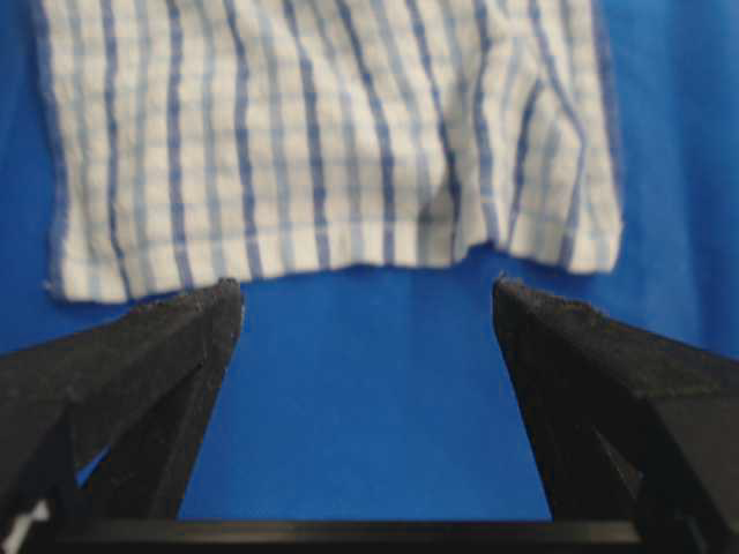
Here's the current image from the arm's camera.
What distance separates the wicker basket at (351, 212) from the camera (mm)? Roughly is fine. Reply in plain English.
No wicker basket in view, so I can't say.
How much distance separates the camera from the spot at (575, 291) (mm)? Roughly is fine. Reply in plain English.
Close to 305mm.
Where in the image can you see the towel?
(335, 139)
